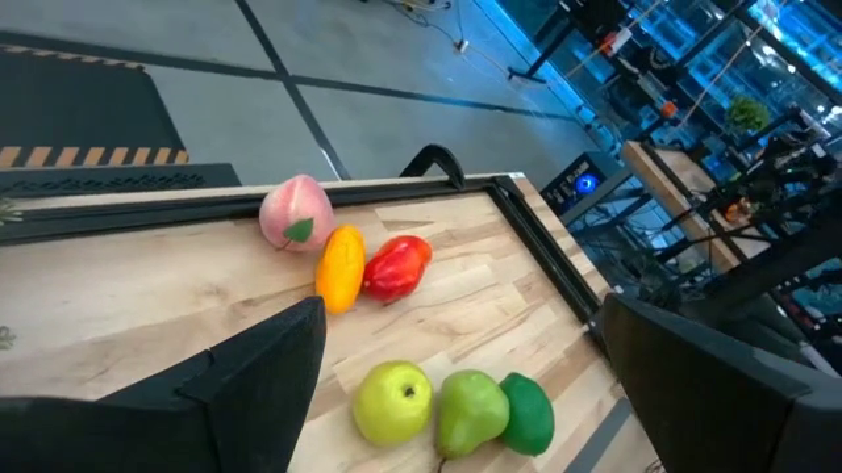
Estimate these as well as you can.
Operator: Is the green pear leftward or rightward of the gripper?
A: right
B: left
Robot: A
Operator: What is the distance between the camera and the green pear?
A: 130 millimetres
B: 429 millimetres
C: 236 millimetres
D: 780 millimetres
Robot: B
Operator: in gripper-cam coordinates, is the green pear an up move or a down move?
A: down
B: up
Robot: A
